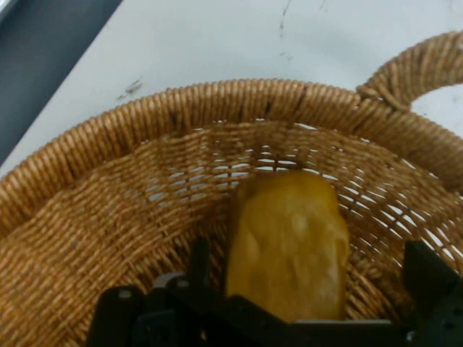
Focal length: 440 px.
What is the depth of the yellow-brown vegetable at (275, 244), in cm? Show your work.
Physical span ~ 4.8 cm
Opposite edges: (230, 241), (348, 250)
Span in the image = sqrt((348 - 230)**2 + (250 - 241)**2) = 118 px
Depth = focal length * physical span / span in the image = 440 * 4.8 / 118 = 17.9 cm
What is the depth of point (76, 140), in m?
0.16
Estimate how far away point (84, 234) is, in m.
0.20
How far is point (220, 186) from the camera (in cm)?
22.0
